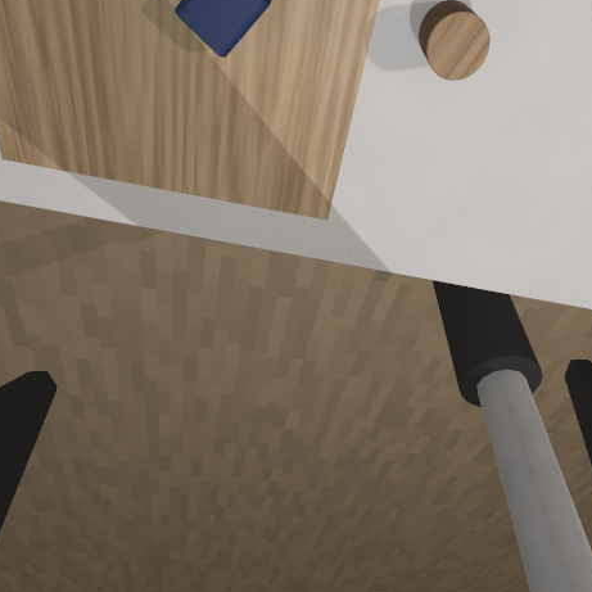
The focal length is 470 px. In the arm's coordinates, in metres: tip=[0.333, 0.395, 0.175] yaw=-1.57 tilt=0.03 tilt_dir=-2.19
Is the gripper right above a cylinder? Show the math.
Cylinder: at (453, 40)
Going straight down, the gripper lands at: (326, 45)
Offset right in the picture ≈ 0.074 m
Offset up in the picture ≈ 0.010 m
Picture right, in the arm's axes = (cos(yaw), sin(yaw)) = (cos(-1.57), sin(-1.57)) = (0.001, -1.000)
Picture up, in the arm's axes = (-sin(yaw), cos(yaw)) = (1.000, 0.001)
Move = offset right × picture right + offset up × picture up = 0.074 × (0.001, -1.000) + 0.010 × (1.000, 0.001) = (0.010, -0.074) m
New position = tip + move = (0.333, 0.395) + (0.010, -0.074) = (0.343, 0.321) m
Length of the move = √(0.010² + (-0.074)²) = 0.075 m
Lined up (within 0.02 m)? 0.075 ≥ 0.02, so no
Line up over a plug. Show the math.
Plug: at (224, 10)
Going straight down, the gripper lands at: (326, 45)
Offset right in the picture ≈ -0.055 m
Offset up in the picture ≈ 0.024 m
Picture right, in the arm's axes = (cos(yaw), sin(yaw)) = (cos(-1.57), sin(-1.57)) = (0.001, -1.000)
Picture up, in the arm's axes = (-sin(yaw), cos(yaw)) = (1.000, 0.001)
Move = offset right × picture right + offset up × picture up = -0.055 × (0.001, -1.000) + 0.024 × (1.000, 0.001) = (0.024, 0.055) m
New position = tip + move = (0.333, 0.395) + (0.024, 0.055) = (0.357, 0.450) m
Length of the move = √(0.024² + 0.055²) = 0.060 m
Already lined up (within 0.02 m)? 0.060 ≥ 0.02, so no
